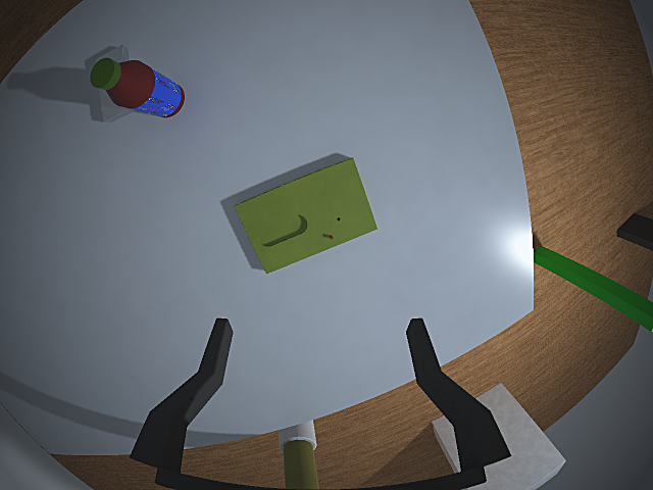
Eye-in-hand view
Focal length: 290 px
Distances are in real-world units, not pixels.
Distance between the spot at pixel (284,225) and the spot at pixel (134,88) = 27.1 centimeters
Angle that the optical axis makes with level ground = 71°
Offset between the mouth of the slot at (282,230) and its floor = 0.5 centimeters
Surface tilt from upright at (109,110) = 90°
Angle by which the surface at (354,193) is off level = 0°
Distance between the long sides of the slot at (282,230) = 2.9 centimeters
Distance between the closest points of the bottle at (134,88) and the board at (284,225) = 16.5 centimeters
